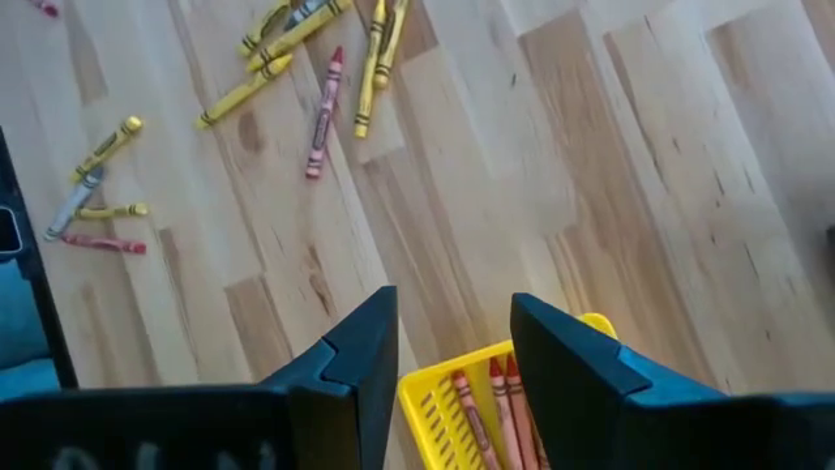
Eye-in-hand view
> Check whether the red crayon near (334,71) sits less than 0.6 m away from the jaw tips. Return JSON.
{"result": true}
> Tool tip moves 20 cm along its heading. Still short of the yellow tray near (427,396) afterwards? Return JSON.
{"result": false}
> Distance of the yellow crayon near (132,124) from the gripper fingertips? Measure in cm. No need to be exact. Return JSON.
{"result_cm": 35}
